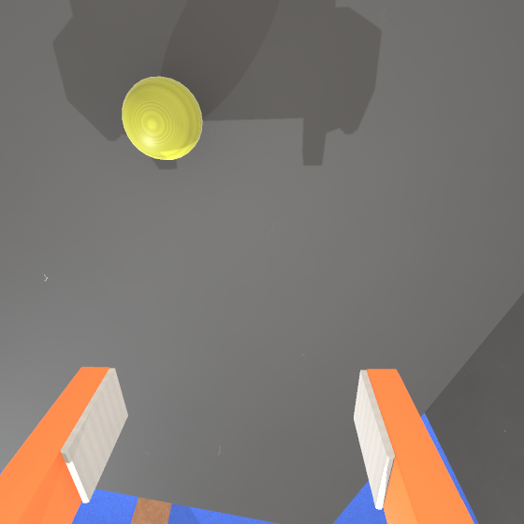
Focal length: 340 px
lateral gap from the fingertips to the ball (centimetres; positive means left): 4.2
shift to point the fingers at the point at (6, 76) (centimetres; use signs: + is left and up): 13.4, 8.1
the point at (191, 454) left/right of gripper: left
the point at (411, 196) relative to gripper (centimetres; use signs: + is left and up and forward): -9.4, 1.6, 14.2
